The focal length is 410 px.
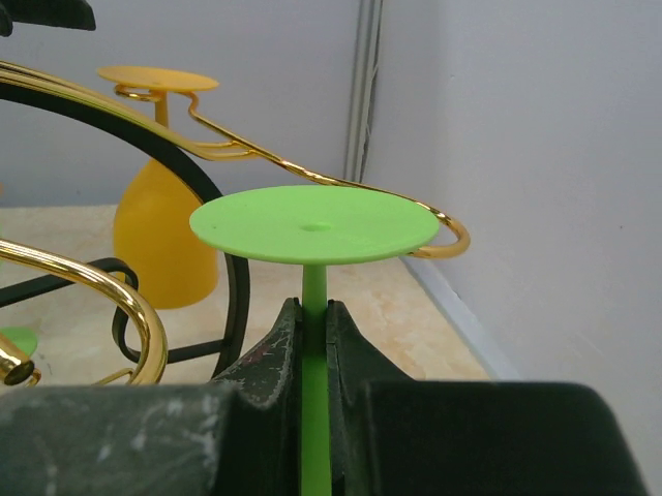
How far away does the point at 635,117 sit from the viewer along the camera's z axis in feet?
0.950

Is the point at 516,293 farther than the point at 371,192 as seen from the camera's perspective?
Yes

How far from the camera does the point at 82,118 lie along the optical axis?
0.151 meters

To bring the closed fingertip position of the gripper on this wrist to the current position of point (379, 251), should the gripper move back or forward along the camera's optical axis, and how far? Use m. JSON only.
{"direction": "back", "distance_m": 0.049}

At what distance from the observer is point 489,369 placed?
43.0 cm

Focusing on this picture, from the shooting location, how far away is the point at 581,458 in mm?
31

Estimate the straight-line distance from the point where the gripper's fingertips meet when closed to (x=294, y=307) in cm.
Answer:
1.9

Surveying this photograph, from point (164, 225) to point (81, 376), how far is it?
7.68 inches

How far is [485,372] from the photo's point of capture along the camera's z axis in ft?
1.396

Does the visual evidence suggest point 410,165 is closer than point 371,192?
No

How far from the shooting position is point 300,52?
0.710 meters

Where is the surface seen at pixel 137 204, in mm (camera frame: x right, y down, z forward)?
(-137, -33, 284)

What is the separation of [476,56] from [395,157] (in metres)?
0.240

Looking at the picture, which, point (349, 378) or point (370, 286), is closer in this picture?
point (349, 378)

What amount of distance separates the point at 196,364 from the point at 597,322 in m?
0.361

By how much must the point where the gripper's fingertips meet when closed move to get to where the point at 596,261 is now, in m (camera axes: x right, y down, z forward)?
(0.220, -0.012, 0.179)

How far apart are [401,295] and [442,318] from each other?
0.061m

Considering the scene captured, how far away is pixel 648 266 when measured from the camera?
0.287 meters

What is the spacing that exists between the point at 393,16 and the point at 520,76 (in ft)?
1.145

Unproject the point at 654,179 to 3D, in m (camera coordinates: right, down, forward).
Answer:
(0.226, -0.050, 0.280)

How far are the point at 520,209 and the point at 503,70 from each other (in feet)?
0.485

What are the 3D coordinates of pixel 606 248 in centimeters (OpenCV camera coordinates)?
(21.9, -0.2, 31.8)

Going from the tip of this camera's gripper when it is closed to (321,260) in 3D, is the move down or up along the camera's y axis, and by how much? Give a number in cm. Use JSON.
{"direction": "up", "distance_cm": 1.8}

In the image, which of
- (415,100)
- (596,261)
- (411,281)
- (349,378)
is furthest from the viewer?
(415,100)

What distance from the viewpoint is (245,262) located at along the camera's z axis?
232 millimetres

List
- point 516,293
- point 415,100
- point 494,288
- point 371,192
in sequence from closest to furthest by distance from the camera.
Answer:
point 371,192
point 516,293
point 494,288
point 415,100

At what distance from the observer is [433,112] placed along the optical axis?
561mm
